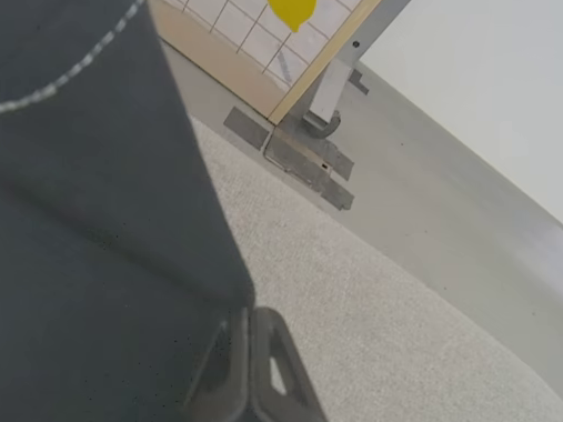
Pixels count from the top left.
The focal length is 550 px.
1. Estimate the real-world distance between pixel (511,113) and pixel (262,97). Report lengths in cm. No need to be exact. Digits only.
39
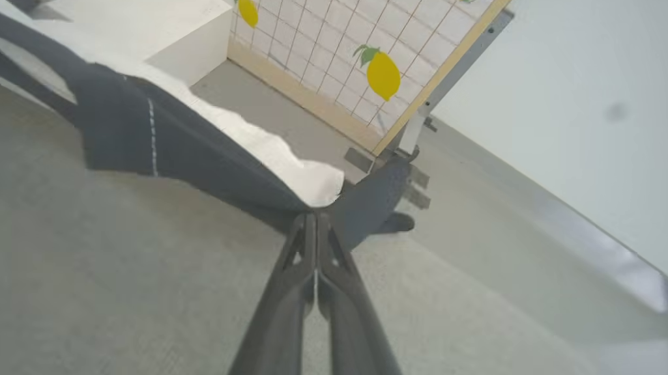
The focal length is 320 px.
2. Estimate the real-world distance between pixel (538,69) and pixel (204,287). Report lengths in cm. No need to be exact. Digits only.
75
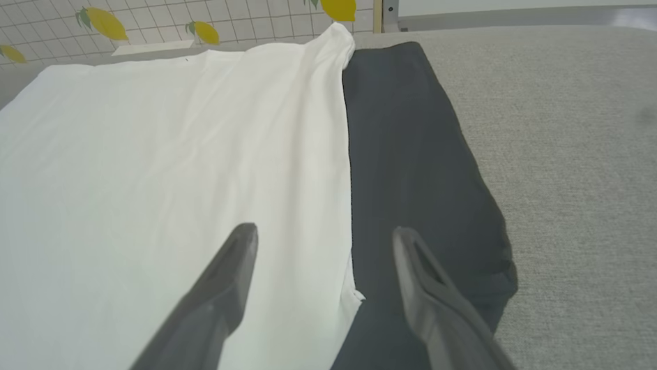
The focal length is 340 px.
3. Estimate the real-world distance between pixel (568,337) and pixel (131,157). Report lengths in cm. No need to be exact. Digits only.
29
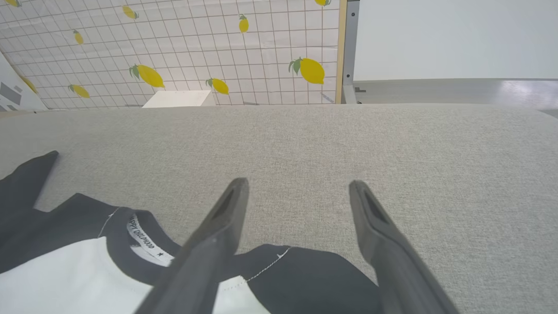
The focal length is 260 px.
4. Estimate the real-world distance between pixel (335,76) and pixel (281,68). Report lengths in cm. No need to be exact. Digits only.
17
